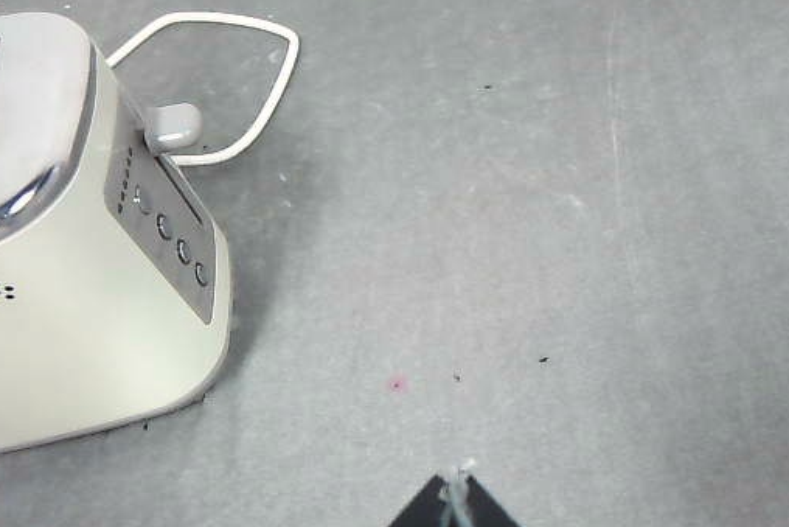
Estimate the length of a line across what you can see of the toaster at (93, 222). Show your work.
Real size: about 20.9 cm
Opposite edges: (93, 44), (93, 429)
Apparent size = 429 - 44 = 385 px
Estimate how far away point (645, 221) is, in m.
0.455
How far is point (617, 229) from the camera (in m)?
0.455
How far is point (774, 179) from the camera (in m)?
0.456
